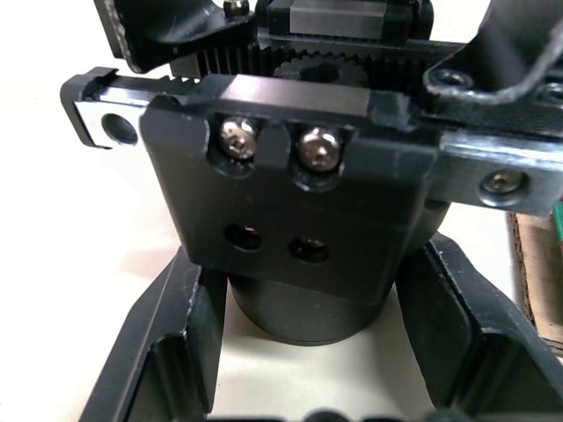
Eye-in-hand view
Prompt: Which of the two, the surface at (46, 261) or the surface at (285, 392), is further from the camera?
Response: the surface at (46, 261)

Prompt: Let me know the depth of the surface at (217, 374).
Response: 8.2 cm

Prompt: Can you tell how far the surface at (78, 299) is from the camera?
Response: 9.3 cm

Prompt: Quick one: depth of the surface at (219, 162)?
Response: 4.9 cm

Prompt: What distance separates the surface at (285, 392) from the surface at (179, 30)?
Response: 7.8 cm

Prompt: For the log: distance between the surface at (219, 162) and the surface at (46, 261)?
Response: 8.2 cm

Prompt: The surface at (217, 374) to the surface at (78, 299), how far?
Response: 4.4 cm

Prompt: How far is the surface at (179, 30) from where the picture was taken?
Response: 6.2 cm

